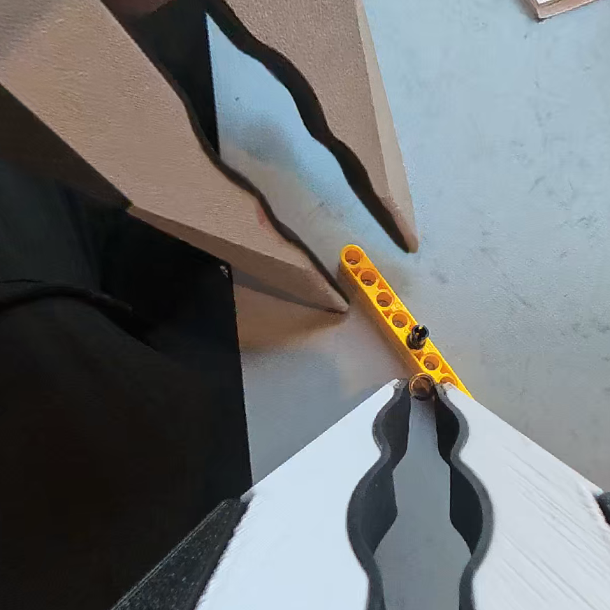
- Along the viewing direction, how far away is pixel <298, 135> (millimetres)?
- 207 millimetres.
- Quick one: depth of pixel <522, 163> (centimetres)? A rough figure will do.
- 20 centimetres.
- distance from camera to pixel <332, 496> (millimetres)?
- 92 millimetres.
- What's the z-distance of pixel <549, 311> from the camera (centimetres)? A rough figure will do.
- 18 centimetres.
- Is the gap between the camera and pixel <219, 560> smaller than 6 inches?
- Yes.
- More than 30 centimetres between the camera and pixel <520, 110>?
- No.
